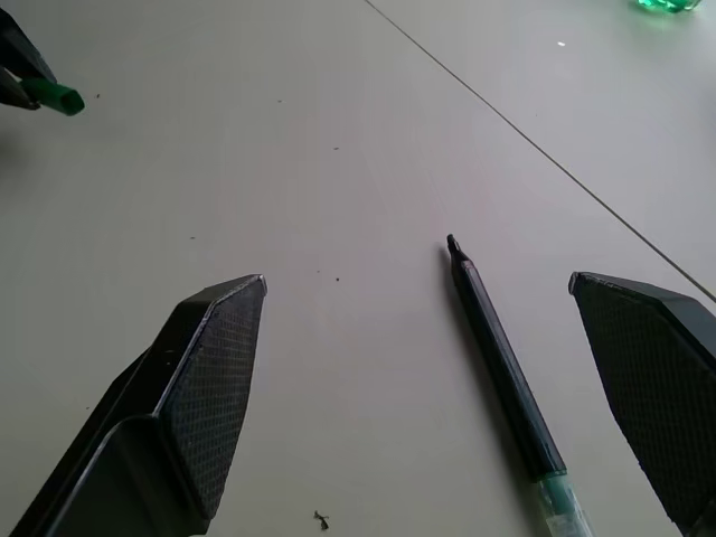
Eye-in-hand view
- viewer distance to the marker near (503, 368): 15 centimeters
- the cap near (56, 96) distance to camera: 20 centimeters
- depth reading for pixel (656, 327): 7 centimeters
- pixel (138, 398) depth (from camera): 6 centimeters
- estimated depth of pixel (313, 283): 18 centimeters
